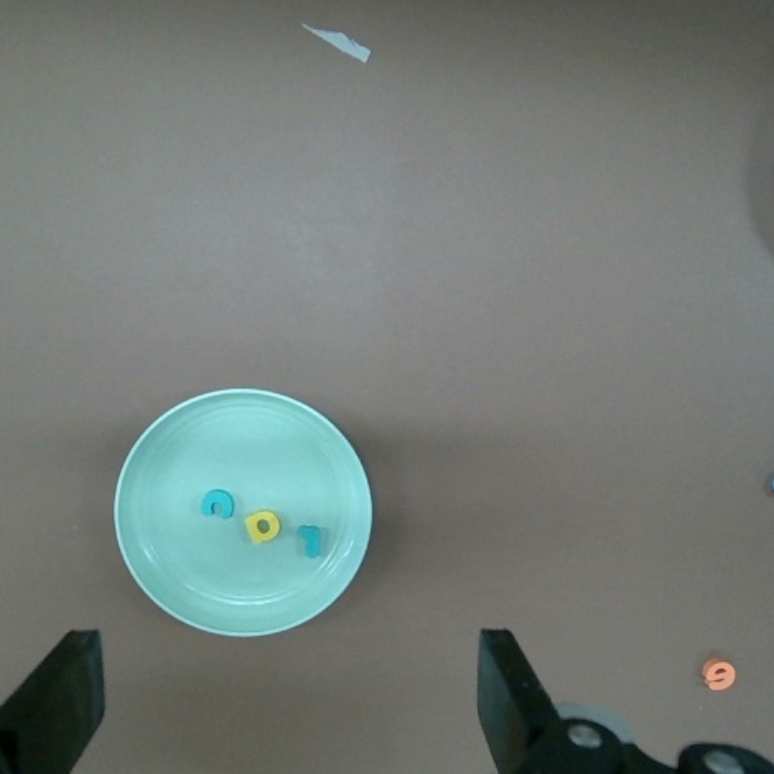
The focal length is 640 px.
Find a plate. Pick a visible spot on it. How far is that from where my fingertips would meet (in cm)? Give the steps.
Where the fingertips would meet: pixel (292, 643), depth ≈ 16.4 cm
Plate: pixel (231, 577), depth ≈ 51.9 cm
Forward = object depth - fingertip depth = 51.9 - 16.4 = 35.5 cm
Right of the fingertips ≈ -7.2 cm
Down from the fingertips ≈ 8.0 cm
Distance = sqrt(forward^2 + right^2 + down^2) = sqrt(35.5^2 + (-7.2)^2 + 8.0^2) = 37.1 cm
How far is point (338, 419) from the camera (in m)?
0.51
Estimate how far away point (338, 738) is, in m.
0.55
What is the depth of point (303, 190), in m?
0.49
